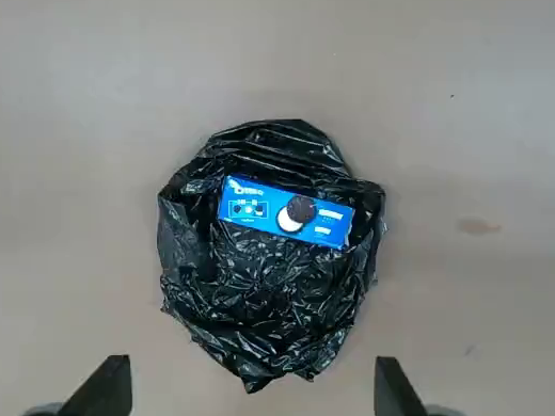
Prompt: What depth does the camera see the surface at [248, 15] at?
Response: approx. 57.2 centimeters

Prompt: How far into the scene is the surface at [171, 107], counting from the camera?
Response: approx. 59.6 centimeters

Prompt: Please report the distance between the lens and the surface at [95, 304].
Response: approx. 65.3 centimeters

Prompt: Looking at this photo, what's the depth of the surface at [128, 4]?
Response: approx. 57.2 centimeters

